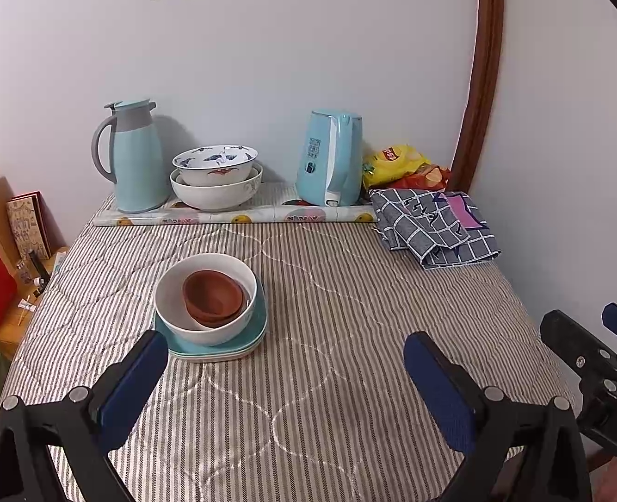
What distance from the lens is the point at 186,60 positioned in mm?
488

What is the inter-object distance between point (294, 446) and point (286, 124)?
0.638m

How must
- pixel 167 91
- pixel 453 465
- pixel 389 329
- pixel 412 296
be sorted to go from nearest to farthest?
pixel 453 465
pixel 389 329
pixel 412 296
pixel 167 91

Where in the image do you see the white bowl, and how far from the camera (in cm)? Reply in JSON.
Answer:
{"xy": [169, 299], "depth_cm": 30.7}

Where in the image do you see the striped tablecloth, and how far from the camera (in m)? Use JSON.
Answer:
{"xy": [336, 324], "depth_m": 0.385}

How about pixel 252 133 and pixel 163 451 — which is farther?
pixel 252 133

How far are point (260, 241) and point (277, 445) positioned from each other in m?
0.348

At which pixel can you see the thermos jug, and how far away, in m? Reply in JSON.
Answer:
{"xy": [135, 155], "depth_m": 0.471}

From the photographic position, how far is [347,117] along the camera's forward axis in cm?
46.8

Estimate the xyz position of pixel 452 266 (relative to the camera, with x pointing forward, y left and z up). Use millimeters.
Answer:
(510, -284, -31)

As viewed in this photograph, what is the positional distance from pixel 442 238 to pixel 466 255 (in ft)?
0.221

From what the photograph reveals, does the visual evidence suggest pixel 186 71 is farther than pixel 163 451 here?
Yes

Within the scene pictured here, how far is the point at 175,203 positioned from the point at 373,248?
43.2cm

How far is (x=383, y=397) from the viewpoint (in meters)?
0.301

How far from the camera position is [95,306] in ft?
1.117

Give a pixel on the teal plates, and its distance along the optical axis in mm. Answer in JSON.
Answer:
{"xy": [219, 350], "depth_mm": 290}

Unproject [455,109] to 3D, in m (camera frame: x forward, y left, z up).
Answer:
(0.663, -0.430, 0.403)

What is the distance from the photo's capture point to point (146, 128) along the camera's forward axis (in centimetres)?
46.7

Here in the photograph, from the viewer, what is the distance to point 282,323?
1.232 ft

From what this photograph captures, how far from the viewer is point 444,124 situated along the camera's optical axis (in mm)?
690

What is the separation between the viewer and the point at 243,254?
0.475 metres

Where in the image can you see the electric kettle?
(330, 158)
